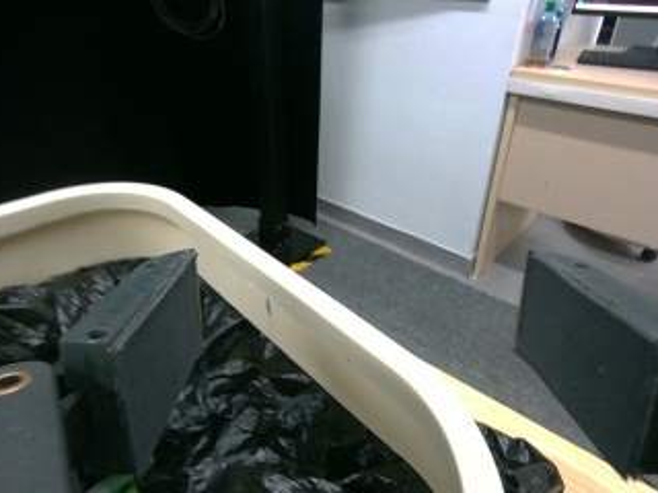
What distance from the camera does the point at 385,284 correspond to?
5.365ft

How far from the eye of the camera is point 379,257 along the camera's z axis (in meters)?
1.78

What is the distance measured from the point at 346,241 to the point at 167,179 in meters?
0.75

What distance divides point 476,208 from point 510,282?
0.32 m

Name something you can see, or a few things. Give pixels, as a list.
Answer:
- black bag [276, 422]

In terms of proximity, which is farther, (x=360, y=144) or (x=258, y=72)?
(x=360, y=144)

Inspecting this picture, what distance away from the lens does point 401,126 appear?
1.60 meters

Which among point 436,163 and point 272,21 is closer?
point 272,21

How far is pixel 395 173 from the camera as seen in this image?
171.3 cm

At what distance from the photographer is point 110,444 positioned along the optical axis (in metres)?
0.06

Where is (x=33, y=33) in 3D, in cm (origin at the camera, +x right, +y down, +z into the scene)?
(-73.2, -52.8, 108.6)

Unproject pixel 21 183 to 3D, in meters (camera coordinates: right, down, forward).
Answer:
(-0.850, -0.174, 1.213)

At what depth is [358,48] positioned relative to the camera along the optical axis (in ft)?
5.20

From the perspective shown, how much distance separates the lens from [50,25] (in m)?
1.11

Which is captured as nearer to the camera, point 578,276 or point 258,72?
point 578,276

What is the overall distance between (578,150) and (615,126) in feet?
0.36

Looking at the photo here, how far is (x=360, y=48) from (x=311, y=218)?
0.66 metres

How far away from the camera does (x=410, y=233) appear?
5.881ft
